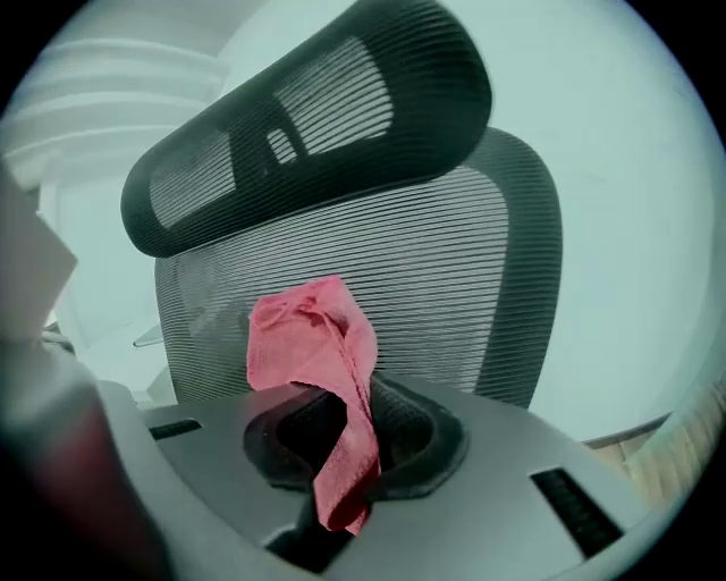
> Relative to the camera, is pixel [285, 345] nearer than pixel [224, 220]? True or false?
true
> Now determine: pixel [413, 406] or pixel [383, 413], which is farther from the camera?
Pixel [383, 413] is farther.
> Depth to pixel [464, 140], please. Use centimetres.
It's roughly 9.7 centimeters from the lens.
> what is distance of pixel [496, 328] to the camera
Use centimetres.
Its depth is about 10.9 centimeters.
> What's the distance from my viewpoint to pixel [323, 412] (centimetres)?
Estimated at 7.7 centimeters.
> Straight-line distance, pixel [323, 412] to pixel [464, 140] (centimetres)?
roughly 20.6 centimeters
